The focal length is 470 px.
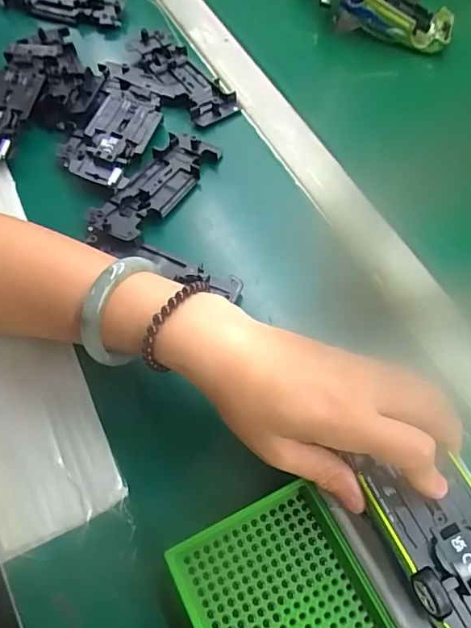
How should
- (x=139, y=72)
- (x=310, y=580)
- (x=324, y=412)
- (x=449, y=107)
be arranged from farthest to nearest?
(x=449, y=107)
(x=139, y=72)
(x=310, y=580)
(x=324, y=412)

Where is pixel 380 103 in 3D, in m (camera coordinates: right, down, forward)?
(0.178, -0.252, 0.593)

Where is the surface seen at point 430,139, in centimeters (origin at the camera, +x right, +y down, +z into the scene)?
(25.8, -22.5, 63.1)

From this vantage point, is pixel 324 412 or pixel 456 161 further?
pixel 456 161

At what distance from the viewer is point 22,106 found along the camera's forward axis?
1.394 feet

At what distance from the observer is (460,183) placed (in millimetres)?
667

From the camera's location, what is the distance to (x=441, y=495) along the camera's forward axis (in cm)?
21.6

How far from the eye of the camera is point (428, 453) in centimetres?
20.0

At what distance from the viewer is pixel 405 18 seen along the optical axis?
473mm

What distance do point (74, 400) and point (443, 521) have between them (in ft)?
0.758

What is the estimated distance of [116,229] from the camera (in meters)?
0.364

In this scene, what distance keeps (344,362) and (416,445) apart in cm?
5.5

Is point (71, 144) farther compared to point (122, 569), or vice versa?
point (71, 144)

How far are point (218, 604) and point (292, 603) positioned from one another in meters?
0.040

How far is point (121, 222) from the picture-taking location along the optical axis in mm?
369

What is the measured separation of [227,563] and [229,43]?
1.547 feet

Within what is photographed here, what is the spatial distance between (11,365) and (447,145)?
1.940ft

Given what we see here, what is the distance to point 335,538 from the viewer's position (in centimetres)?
24.7

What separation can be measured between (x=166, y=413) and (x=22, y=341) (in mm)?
107

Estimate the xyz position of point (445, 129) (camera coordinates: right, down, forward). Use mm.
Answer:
(271, -233, 616)

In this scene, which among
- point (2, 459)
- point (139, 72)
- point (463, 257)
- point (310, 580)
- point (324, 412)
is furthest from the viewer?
point (463, 257)

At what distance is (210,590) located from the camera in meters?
0.237

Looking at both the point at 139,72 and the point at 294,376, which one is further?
the point at 139,72
